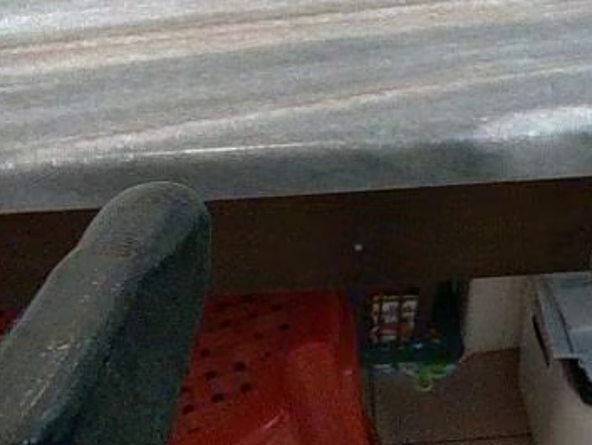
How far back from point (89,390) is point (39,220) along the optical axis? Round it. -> 14cm
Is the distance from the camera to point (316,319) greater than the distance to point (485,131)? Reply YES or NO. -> YES
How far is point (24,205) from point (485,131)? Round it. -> 13cm
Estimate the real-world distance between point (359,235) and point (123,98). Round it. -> 8cm
